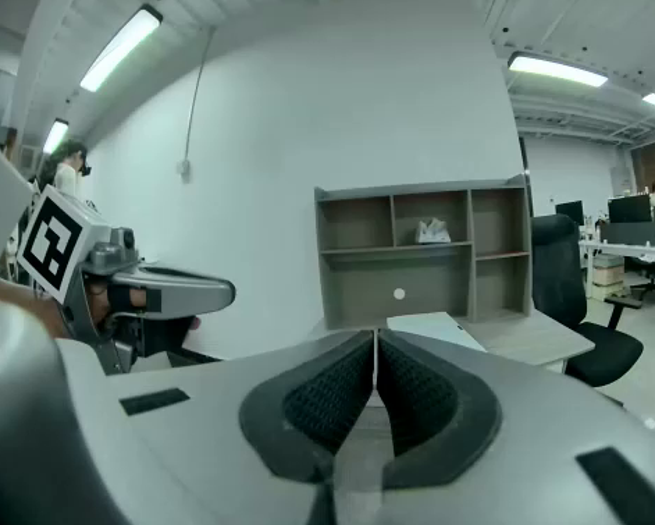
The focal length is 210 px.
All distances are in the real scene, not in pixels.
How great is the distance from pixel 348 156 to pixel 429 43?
809mm

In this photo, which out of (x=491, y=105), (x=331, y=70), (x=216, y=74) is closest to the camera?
(x=491, y=105)

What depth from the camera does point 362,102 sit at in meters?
0.841

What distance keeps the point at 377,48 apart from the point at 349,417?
1400 millimetres

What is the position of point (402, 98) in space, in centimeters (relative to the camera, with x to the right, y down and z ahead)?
(33.1, -78.7, 77.5)

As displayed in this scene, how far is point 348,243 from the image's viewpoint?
971mm

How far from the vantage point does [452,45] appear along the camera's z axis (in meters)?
0.621

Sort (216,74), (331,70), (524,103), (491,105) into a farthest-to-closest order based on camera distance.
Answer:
(524,103), (216,74), (331,70), (491,105)

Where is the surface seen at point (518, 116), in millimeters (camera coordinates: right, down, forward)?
(2820, -2170, 1859)

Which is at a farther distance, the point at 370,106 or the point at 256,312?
the point at 256,312

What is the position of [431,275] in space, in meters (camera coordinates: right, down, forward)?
(0.464, 0.068, 0.875)

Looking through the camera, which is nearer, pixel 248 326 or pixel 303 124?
pixel 303 124

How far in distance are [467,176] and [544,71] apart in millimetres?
1667

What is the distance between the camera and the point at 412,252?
2.862 ft

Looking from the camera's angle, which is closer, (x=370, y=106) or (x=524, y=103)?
(x=370, y=106)

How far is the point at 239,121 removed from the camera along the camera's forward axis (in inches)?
42.42

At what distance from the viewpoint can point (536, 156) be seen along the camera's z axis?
2108 mm

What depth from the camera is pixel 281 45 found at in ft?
3.047

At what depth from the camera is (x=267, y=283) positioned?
45.12 inches

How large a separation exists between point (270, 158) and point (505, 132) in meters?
1.211

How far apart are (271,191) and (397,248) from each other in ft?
2.303

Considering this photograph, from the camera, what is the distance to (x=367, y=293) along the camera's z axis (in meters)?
0.981

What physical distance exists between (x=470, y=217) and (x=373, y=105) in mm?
711
